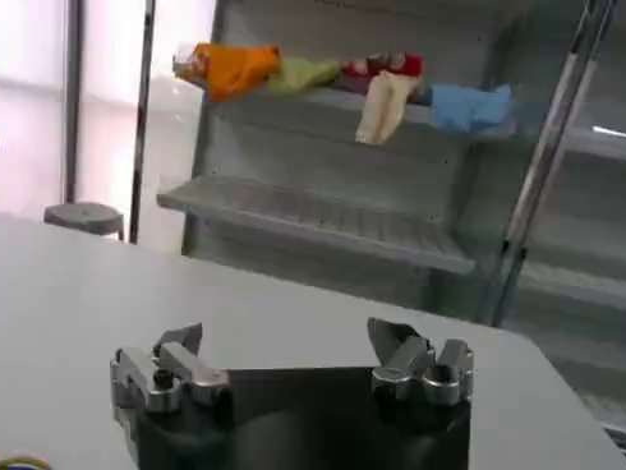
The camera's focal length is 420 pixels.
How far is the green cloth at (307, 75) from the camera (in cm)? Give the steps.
Physical size: about 16.6 cm
Edge pixels: (271, 75), (336, 75)
Size in the image = 336 - 271 = 65 px
Distance = focal length * physical size / size in the image = 420 * 16.6 / 65 = 107.3 cm
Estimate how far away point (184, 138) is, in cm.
173.0
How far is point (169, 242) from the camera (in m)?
1.620
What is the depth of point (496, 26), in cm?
126.1
